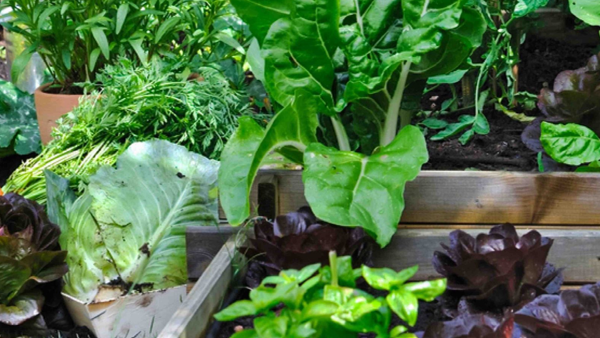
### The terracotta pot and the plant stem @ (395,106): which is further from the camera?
terracotta pot

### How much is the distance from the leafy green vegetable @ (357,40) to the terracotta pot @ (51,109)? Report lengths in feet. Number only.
3.0

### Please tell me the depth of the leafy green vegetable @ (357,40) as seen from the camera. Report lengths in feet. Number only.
5.6

